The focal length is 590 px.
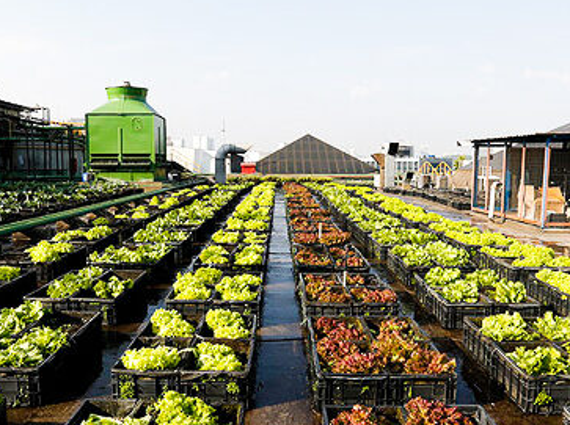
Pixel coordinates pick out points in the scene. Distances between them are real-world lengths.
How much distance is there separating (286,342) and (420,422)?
5.00m

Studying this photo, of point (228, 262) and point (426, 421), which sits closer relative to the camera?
point (426, 421)

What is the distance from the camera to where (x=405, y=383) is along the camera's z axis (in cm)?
739

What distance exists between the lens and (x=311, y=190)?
51.4m

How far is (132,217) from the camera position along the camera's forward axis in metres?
25.4

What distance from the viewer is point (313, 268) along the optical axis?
49.0ft

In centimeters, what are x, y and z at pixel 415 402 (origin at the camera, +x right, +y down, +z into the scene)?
(141, 205, 627)

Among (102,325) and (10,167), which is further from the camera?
(10,167)

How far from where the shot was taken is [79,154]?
5200cm

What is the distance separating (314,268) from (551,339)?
21.8 feet

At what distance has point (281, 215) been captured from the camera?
34942mm

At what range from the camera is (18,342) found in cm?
819

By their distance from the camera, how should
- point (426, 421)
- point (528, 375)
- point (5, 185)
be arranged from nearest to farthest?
point (426, 421) → point (528, 375) → point (5, 185)

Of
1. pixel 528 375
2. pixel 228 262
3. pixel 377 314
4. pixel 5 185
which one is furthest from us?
pixel 5 185

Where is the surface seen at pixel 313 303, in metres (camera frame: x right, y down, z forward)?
(0.52, 1.70, 10.92)

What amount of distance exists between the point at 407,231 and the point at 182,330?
13.3 meters

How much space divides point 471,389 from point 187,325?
442cm

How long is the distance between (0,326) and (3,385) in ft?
4.75

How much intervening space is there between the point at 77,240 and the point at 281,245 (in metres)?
7.91

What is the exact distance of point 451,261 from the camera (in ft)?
50.3

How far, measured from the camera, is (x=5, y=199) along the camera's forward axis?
2866cm

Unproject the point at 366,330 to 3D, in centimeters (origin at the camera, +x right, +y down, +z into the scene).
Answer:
(131, 189, 941)
